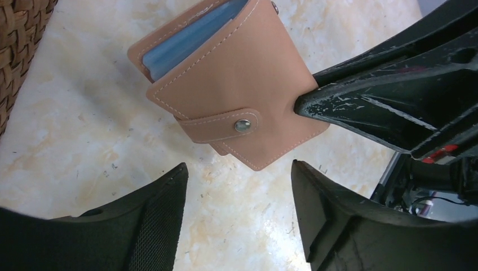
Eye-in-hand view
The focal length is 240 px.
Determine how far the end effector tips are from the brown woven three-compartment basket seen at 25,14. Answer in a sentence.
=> I'd put it at 13.3 centimeters.
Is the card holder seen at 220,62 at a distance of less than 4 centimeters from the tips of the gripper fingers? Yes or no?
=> no
